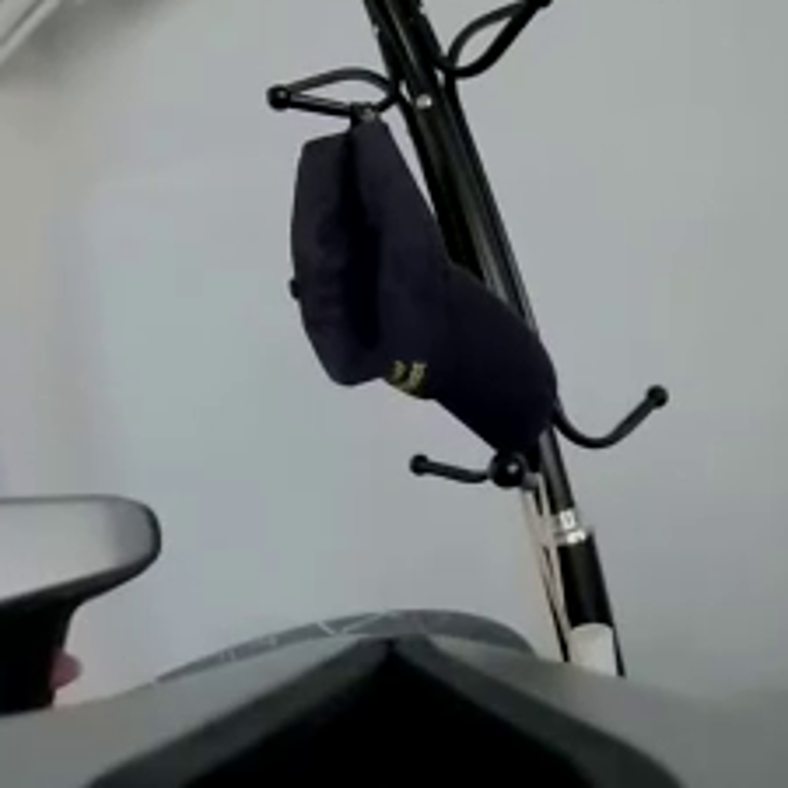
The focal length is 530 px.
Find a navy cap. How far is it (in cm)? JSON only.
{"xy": [404, 302], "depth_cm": 34.0}
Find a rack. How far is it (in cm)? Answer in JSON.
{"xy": [411, 22], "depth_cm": 41.7}
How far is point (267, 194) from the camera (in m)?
1.31
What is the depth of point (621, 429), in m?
0.43
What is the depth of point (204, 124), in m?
1.42
